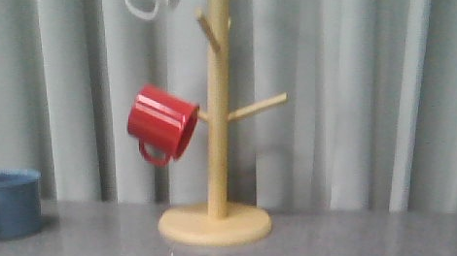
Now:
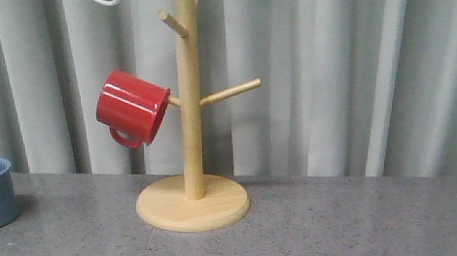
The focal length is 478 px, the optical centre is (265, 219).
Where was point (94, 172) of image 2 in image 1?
[119, 200]
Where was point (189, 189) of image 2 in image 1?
[212, 207]
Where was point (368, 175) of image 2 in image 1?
[392, 208]
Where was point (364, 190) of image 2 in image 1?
[388, 220]
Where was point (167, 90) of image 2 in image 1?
[196, 106]
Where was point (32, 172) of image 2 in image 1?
[59, 199]
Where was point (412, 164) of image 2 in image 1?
[437, 199]
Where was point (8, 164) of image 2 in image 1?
[37, 175]
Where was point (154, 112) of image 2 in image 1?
[181, 126]
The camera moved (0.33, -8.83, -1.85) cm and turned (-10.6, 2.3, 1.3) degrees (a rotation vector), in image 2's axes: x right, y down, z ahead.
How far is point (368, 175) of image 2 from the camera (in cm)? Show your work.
Match in image 1: (392, 208)
Lens distortion: small
Corrected for the turn = (392, 208) rotated by (10.6, -2.3, -1.3) degrees = (373, 116)
Parallax in y = 116 − 175 = -59 px
Pixels from centre = 116 − 219 = -103 px
Depth = (focal length × move down − pixels from centre × move ahead) / parallax = (478 × (-8.83) − (-103) × (-1.85)) / (-59) = (-4220.74 − 190.55) / (-59) = -4411.29 / (-59) = 74.8 cm
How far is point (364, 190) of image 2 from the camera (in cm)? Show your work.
Match in image 1: (388, 220)
Lens distortion: small
Corrected for the turn = (388, 220) rotated by (10.6, -2.3, -1.3) degrees = (369, 128)
Parallax in y = 128 − 190 = -62 px
Pixels from centre = 128 − 219 = -91 px
Depth = (focal length × move down − pixels from centre × move ahead) / parallax = (478 × (-8.83) − (-91) × (-1.85)) / (-62) = (-4220.74 − 168.35) / (-62) = -4389.09 / (-62) = 70.8 cm
